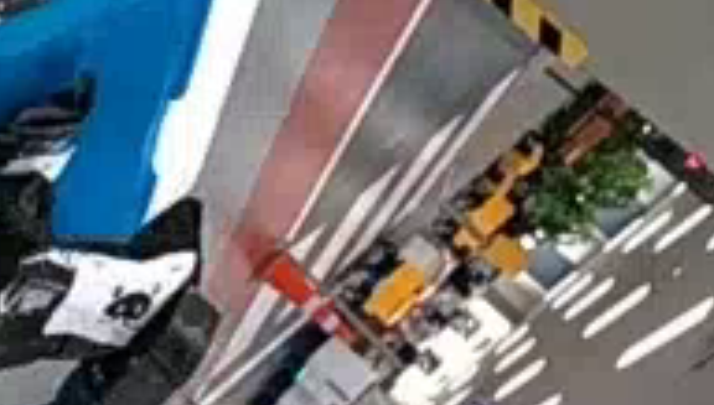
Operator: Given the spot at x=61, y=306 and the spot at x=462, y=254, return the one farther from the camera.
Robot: spot at x=462, y=254
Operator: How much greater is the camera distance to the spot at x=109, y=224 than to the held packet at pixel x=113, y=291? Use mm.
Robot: 261
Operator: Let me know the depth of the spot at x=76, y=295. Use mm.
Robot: 334
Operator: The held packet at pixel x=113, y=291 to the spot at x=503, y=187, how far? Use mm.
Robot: 9931
